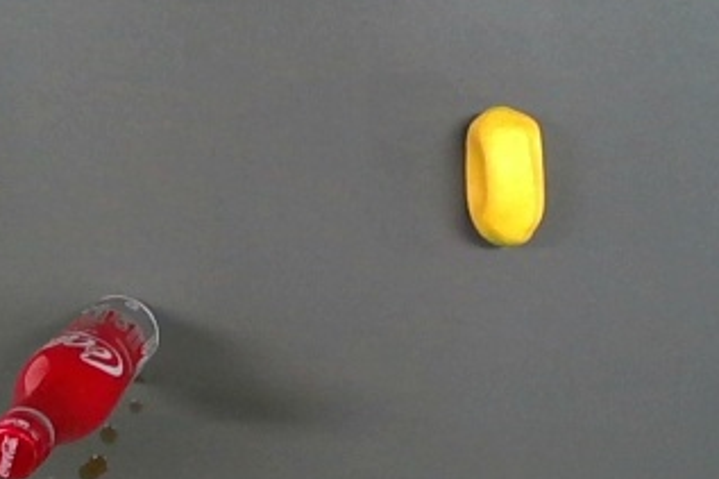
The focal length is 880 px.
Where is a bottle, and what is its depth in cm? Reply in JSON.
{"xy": [82, 371], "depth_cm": 45.2}
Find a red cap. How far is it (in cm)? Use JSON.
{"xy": [17, 446], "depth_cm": 39.1}
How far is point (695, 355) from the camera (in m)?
0.563
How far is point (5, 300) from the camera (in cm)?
56.9
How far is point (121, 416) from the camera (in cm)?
58.1
